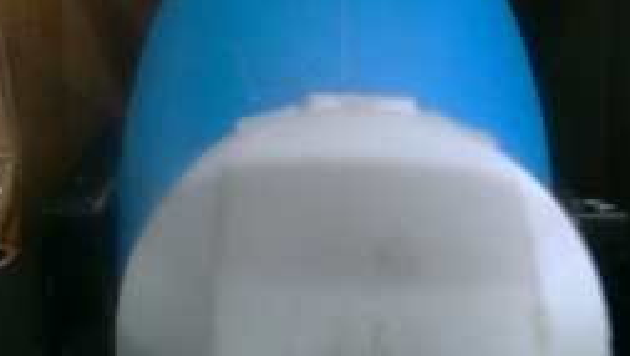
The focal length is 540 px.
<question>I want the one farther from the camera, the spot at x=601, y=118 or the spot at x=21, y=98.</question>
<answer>spot at x=601, y=118</answer>
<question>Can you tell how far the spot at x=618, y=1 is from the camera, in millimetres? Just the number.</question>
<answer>89</answer>
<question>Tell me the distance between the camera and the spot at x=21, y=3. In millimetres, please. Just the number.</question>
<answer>72</answer>
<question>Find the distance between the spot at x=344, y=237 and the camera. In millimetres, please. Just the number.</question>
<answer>59</answer>
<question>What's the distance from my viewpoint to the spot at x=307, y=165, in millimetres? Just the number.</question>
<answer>60</answer>
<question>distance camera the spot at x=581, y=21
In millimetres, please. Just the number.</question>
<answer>99</answer>
